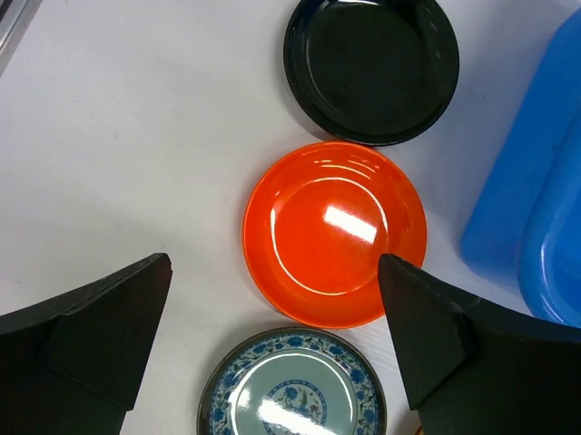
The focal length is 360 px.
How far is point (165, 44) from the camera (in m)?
0.29
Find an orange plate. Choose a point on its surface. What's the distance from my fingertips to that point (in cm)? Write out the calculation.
Where the fingertips would meet: pixel (278, 261), depth ≈ 14.9 cm
Orange plate: pixel (335, 232), depth ≈ 29.8 cm
Forward = object depth - fingertip depth = 29.8 - 14.9 = 14.9 cm
Right of the fingertips ≈ 4.2 cm
Down from the fingertips ≈ -0.8 cm
Distance = sqrt(forward^2 + right^2 + down^2) = sqrt(14.9^2 + 4.2^2 + (-0.8)^2) = 15.5 cm
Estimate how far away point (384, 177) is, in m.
0.29
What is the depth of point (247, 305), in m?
0.29
